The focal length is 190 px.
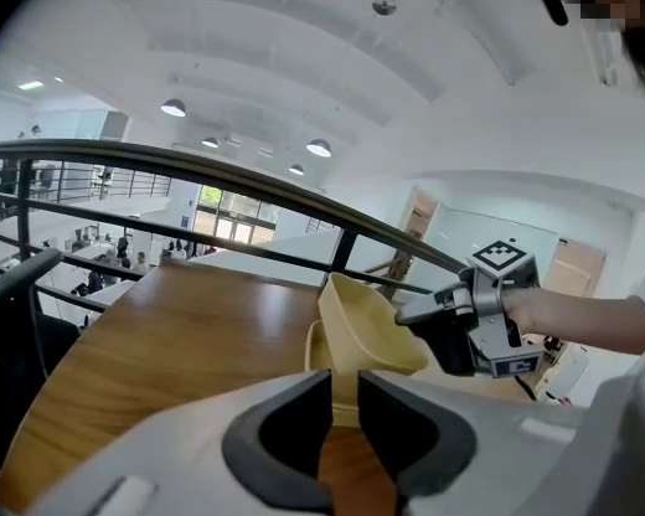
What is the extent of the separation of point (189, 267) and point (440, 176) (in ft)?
9.95

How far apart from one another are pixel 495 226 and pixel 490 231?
5.29 inches

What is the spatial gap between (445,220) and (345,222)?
4.07 metres

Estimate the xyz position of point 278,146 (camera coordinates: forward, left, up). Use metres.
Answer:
(5.091, 1.313, 3.221)

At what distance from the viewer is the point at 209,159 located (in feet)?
1.54

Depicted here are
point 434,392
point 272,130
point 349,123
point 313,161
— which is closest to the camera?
point 434,392

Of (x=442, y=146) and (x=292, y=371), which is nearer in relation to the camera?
(x=292, y=371)

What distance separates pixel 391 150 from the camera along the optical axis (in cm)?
323.8

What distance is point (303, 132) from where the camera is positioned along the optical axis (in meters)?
4.55

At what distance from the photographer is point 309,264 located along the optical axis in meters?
0.69

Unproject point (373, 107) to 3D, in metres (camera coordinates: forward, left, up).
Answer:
(3.160, -0.932, 3.042)

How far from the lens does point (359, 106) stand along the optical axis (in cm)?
324.9

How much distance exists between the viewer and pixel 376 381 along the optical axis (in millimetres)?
80

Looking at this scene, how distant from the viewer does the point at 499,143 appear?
4.611ft

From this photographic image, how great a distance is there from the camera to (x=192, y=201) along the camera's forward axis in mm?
4996

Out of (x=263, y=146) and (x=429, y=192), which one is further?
(x=263, y=146)

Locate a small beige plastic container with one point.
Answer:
(313,344)

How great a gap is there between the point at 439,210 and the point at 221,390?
14.887 feet
